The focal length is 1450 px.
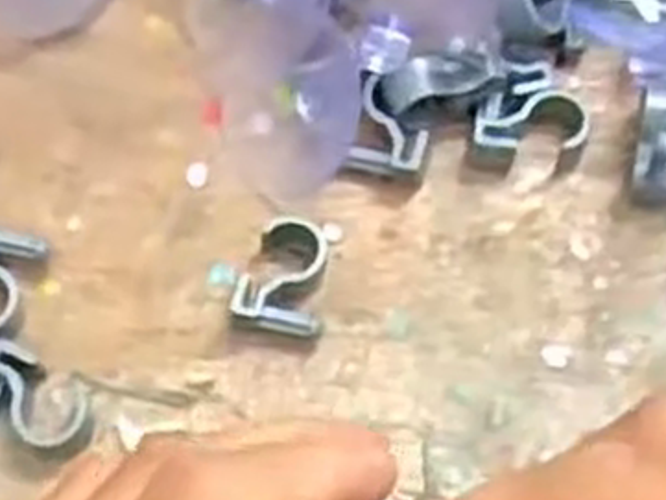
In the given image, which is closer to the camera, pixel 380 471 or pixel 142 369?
pixel 380 471

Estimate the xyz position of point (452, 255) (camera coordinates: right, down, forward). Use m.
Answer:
(0.026, 0.001, 0.314)

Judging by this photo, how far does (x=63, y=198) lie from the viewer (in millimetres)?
317

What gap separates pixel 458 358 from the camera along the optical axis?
0.304m

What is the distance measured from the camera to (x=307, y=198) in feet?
1.045

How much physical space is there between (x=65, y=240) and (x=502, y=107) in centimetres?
10.0

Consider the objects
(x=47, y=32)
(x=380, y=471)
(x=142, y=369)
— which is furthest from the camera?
(x=47, y=32)

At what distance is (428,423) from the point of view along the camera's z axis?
0.976 feet

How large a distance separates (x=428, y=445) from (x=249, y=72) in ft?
0.312

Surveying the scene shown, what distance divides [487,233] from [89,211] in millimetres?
87

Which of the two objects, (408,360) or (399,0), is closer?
(408,360)

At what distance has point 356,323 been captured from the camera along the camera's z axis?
30.6 cm

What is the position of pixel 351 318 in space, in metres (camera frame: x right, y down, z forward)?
(0.004, 0.014, 0.307)

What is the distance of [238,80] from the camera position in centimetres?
32.9

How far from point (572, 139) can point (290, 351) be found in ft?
0.255

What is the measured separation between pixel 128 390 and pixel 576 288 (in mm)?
97

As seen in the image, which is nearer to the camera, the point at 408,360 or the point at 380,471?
the point at 380,471

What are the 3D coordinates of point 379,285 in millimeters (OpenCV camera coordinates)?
(10, 7, 310)

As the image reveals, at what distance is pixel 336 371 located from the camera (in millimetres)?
301

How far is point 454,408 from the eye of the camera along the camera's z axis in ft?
0.984

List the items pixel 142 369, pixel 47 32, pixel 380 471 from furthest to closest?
pixel 47 32, pixel 142 369, pixel 380 471

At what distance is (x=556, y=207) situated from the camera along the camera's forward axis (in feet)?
1.047

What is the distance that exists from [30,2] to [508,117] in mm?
113
